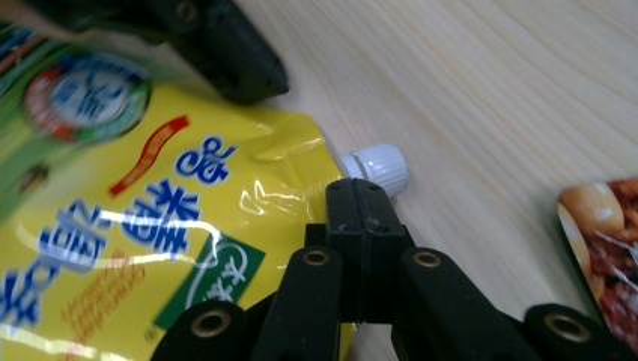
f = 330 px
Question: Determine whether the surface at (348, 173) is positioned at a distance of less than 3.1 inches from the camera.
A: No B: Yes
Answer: A

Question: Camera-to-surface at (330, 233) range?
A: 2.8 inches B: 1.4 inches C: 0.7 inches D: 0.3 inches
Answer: A

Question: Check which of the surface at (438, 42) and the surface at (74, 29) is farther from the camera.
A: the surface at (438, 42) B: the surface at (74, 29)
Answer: A

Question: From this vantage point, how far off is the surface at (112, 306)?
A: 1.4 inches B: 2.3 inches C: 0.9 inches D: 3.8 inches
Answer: D

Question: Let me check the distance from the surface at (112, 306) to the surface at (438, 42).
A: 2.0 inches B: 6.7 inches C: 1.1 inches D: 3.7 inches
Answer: B

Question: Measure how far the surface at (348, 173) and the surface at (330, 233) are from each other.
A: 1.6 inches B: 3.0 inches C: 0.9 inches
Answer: A

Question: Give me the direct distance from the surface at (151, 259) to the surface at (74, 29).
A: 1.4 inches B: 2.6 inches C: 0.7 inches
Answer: B

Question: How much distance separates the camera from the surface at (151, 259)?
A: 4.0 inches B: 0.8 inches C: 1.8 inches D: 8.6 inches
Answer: A

